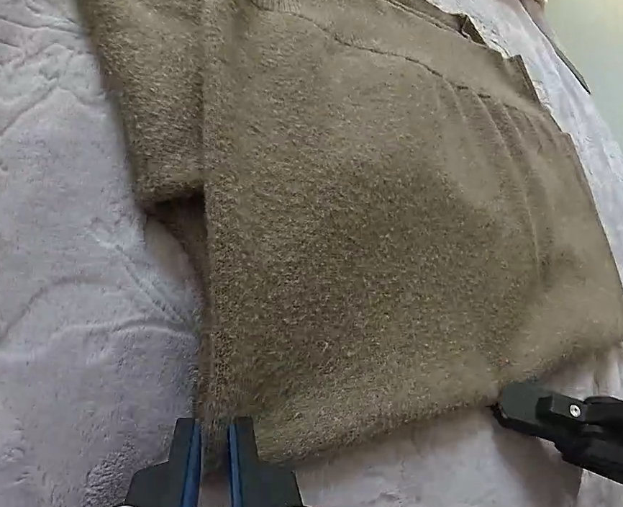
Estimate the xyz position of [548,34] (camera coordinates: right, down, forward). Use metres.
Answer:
(0.484, -0.437, 0.707)

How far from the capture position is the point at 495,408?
198 millimetres

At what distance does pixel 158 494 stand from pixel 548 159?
396 millimetres

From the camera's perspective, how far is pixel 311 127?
0.172 metres

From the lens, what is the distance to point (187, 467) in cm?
8.7

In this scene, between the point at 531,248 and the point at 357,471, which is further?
the point at 531,248

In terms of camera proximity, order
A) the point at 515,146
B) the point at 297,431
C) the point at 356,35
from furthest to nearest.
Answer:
the point at 515,146, the point at 356,35, the point at 297,431

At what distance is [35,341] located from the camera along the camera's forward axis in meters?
0.103

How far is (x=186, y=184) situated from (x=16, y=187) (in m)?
0.055

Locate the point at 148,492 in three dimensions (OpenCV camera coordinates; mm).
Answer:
(-32, 48, 76)

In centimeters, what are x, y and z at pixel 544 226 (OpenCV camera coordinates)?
(16.9, -2.4, 29.0)

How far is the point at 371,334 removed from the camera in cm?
16.1

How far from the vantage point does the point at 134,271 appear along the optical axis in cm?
12.9

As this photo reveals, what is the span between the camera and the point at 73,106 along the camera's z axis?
0.135 meters

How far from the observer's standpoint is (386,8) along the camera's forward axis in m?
0.280

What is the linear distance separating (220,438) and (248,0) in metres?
0.190

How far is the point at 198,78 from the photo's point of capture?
15.5cm

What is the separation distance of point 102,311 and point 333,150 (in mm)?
105

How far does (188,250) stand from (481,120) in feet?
0.766

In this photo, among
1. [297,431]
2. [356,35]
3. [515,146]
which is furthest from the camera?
[515,146]

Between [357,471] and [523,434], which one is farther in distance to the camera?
[523,434]

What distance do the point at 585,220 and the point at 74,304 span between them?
0.420 m

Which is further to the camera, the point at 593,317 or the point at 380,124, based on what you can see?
the point at 593,317
